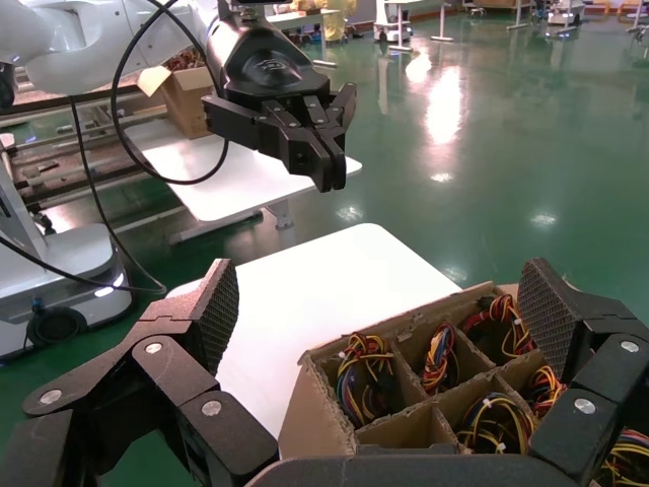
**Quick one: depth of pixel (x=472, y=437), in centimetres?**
40.1 cm

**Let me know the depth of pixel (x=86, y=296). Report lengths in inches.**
70.2 in

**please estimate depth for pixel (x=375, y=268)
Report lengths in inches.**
39.1 in

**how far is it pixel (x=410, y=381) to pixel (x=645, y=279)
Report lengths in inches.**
74.8 in

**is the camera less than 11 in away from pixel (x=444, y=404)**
nope

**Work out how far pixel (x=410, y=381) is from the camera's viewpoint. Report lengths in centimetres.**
44.9 cm

